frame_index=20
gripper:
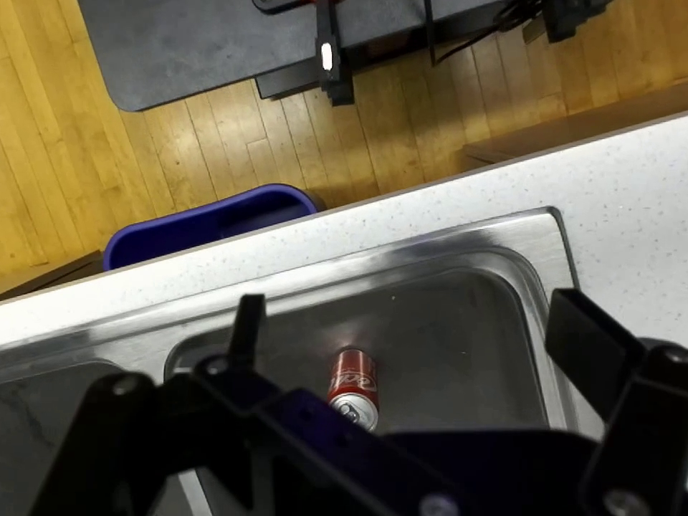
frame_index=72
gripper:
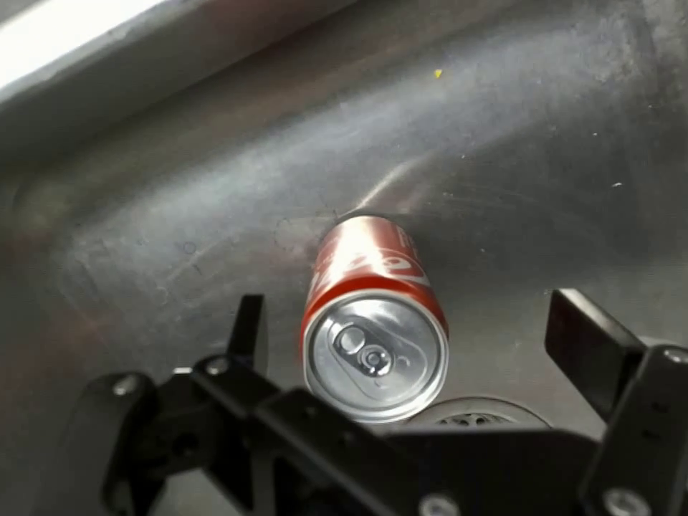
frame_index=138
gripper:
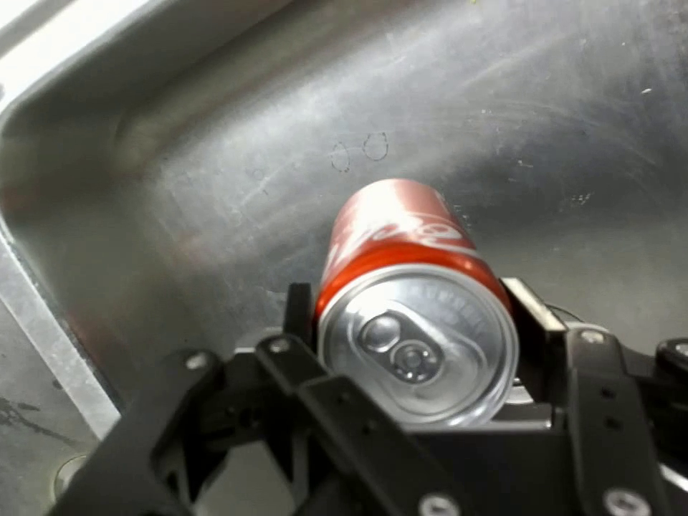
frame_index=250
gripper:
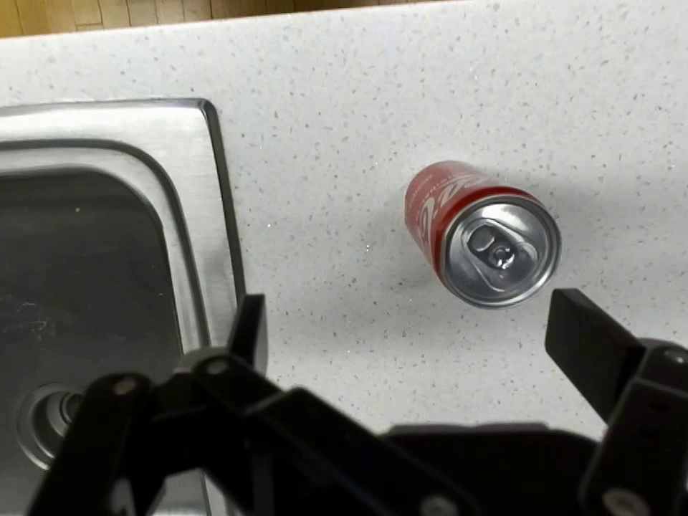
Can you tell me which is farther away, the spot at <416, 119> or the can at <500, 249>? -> the spot at <416, 119>
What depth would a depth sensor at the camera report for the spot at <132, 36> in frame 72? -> 6.0 in
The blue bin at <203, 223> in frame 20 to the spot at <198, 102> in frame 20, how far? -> 15.3 in
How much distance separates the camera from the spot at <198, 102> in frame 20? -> 50.8 in
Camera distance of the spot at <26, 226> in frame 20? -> 53.4 in
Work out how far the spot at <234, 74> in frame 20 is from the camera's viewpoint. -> 18.7 in
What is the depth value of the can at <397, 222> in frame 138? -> 6.6 in
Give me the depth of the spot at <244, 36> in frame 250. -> 12.4 in
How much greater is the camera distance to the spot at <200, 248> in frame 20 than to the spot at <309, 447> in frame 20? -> 16.6 in
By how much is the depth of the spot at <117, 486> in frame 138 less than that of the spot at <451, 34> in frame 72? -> 6.9 in
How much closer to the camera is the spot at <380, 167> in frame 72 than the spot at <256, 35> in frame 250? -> 1.7 in
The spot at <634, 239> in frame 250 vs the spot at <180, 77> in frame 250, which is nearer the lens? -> the spot at <180, 77> in frame 250
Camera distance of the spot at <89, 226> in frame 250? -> 15.3 in
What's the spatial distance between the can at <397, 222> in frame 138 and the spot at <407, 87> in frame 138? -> 6.6 in
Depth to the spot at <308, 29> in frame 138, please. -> 11.9 in
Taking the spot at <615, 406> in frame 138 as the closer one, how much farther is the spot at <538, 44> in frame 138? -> 7.7 in
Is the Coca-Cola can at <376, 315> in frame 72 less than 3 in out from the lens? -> no
